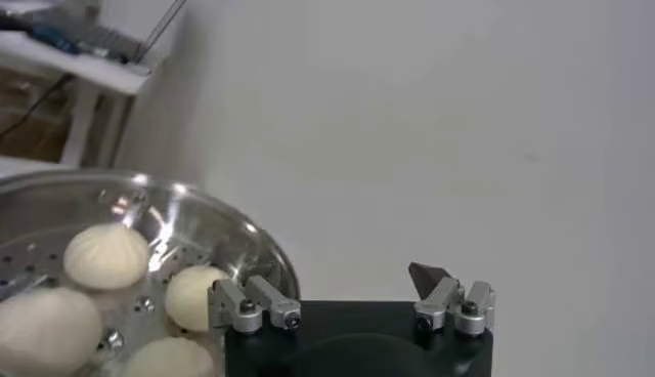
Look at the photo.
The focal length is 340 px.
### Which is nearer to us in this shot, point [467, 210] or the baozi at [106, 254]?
the baozi at [106, 254]

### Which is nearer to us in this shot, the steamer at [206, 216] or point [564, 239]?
point [564, 239]

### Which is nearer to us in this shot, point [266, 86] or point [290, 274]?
point [290, 274]

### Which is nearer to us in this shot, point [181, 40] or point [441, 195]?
point [441, 195]

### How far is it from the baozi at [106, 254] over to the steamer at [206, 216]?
roughly 13.6 centimetres

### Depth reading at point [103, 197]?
roughly 40.2 centimetres

